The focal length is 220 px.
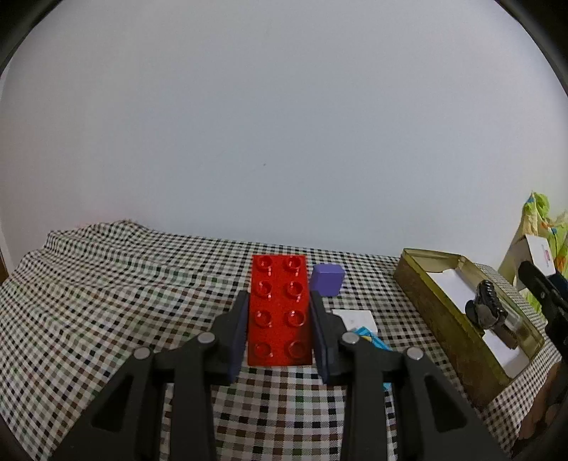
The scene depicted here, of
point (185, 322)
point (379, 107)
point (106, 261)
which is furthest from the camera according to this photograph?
point (379, 107)

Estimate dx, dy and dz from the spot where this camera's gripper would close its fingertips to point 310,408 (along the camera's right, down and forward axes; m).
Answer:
(0.027, 0.104, 0.005)

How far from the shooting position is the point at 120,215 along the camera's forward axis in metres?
0.393

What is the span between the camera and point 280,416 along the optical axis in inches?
5.01

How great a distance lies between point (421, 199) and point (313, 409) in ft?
1.411

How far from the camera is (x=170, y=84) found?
0.294 m

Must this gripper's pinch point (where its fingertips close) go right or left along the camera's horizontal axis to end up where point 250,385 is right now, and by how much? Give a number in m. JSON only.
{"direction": "left", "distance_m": 0.022}

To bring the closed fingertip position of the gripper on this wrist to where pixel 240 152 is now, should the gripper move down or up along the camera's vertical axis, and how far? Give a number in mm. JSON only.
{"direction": "up", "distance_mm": 184}

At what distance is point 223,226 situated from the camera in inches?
16.18

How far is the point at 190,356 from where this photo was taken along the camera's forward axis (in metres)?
0.066

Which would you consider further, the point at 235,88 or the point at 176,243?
the point at 176,243

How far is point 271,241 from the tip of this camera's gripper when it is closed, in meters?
0.293

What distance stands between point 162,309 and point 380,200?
405mm

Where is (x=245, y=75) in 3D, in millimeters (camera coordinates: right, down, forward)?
(-54, -277, 294)

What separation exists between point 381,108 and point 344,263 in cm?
29.4

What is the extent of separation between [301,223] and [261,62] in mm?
309

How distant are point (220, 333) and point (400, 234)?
0.447 m

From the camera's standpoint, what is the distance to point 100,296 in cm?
19.7

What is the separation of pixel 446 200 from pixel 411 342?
1.153 ft

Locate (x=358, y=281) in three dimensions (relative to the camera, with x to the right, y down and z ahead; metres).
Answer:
(0.127, 0.069, 0.322)

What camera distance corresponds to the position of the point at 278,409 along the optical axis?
0.134 metres

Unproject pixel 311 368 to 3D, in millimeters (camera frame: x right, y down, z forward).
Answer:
(31, 121, 176)

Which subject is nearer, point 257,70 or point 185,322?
point 185,322

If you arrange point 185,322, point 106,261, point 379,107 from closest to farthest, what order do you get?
point 185,322 < point 106,261 < point 379,107

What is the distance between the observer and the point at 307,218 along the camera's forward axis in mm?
406

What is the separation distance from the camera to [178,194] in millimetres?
385
